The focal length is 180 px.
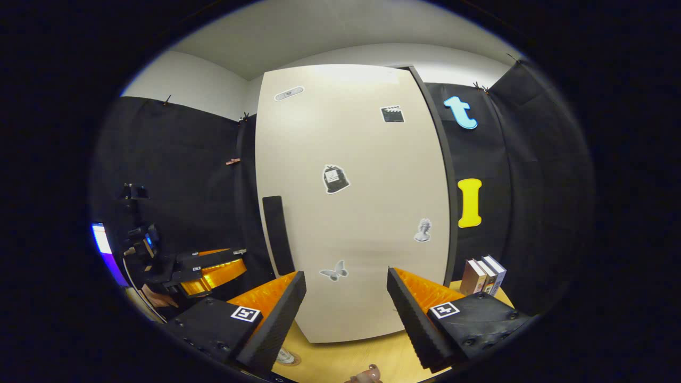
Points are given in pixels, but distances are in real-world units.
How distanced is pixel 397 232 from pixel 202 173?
116.0 centimetres

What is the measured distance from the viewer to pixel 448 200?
0.986 ft

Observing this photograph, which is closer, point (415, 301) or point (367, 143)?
point (415, 301)

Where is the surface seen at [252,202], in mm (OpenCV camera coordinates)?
(-604, 55, 1044)

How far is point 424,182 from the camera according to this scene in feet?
1.042

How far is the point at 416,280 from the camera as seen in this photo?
0.361 feet

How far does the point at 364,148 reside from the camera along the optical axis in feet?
1.125

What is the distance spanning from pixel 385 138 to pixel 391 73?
0.223m

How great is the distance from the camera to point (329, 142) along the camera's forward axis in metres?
0.359

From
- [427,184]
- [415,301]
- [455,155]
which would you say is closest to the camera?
[415,301]

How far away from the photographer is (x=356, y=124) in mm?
346

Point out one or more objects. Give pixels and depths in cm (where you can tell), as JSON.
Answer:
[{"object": "cabinet door", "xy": [362, 202], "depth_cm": 34.5}, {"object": "yellow wood table", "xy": [340, 356]}]

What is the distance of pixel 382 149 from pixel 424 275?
336 mm

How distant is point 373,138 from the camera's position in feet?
1.111

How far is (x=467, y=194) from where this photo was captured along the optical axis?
0.736 meters

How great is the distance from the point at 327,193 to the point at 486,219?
3.026 feet

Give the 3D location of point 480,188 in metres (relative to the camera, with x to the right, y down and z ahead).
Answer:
(0.762, -0.048, 0.712)

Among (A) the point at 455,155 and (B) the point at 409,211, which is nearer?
(B) the point at 409,211
